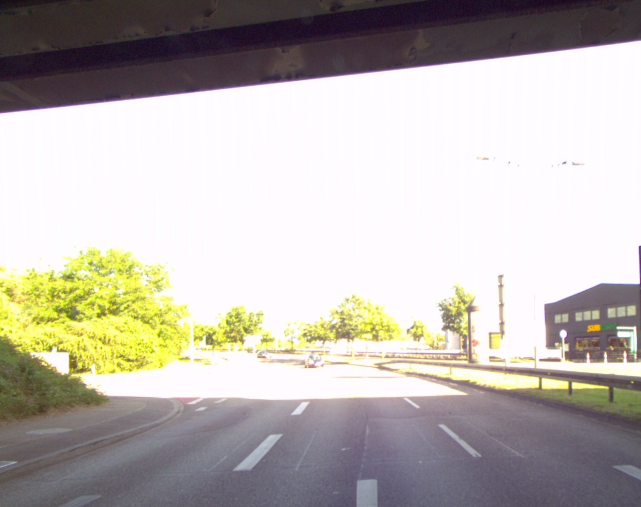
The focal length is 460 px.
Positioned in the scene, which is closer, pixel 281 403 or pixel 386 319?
pixel 281 403

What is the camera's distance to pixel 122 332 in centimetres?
4782

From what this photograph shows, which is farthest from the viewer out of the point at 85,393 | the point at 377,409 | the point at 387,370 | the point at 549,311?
the point at 549,311

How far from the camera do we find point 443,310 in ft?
179

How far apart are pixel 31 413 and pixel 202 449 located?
5528 mm

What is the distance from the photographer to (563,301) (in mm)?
50631

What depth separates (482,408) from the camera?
38.0 feet

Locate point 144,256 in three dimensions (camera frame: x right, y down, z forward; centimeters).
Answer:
(-2164, 102, 6401)

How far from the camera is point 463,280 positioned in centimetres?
5299

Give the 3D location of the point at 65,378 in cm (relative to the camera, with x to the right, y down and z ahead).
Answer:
(-852, 438, 1663)

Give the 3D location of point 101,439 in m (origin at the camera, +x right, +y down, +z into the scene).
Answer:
(-4.41, 3.84, 9.59)

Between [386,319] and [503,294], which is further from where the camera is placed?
[386,319]

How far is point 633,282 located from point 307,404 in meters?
41.7

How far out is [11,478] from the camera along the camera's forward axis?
263 inches

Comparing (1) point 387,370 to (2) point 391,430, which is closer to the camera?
(2) point 391,430

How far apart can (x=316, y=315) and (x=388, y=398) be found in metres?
59.7

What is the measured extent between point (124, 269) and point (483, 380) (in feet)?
171

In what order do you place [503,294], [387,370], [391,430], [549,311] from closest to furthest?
1. [391,430]
2. [503,294]
3. [387,370]
4. [549,311]

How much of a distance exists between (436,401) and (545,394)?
3397mm

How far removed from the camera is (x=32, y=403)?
13034 millimetres

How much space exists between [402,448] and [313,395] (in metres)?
12.0

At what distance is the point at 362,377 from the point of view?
29506 mm

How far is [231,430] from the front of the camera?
1058cm
